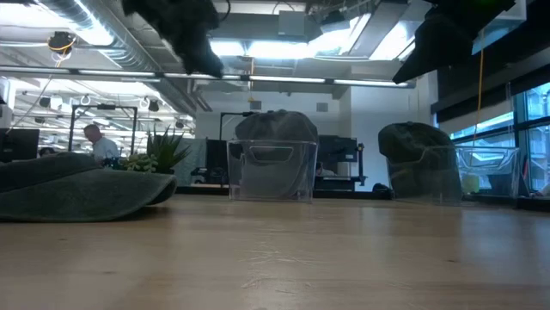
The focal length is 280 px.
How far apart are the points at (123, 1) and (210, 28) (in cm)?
15.5
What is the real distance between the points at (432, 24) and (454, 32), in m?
0.023
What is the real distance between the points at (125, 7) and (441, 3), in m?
0.507
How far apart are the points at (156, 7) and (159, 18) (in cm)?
2.0
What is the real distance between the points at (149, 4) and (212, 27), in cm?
11.7
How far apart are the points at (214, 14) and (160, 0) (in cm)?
9.6
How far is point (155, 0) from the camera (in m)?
0.503
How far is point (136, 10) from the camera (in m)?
0.520
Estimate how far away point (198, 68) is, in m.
0.544
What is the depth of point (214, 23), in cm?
55.7
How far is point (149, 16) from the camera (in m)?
0.507
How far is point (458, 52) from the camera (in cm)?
29.7
